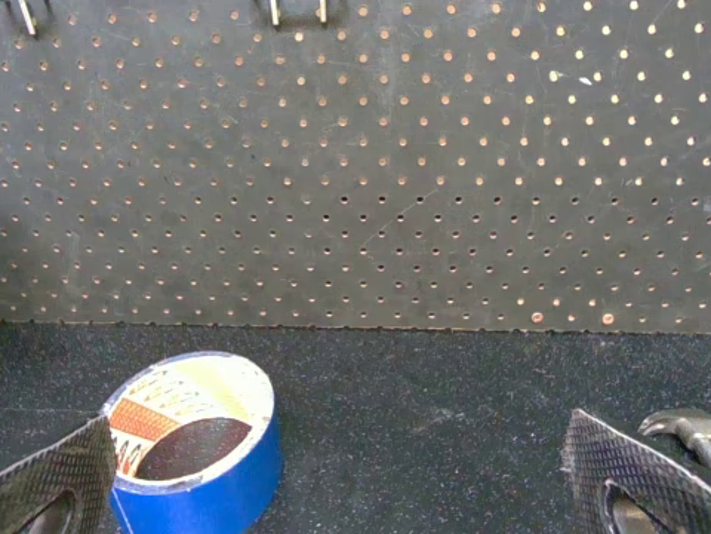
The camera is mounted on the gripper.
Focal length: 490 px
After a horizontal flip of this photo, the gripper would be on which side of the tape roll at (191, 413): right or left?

Left.

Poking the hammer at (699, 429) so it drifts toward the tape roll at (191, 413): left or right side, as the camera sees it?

Right.

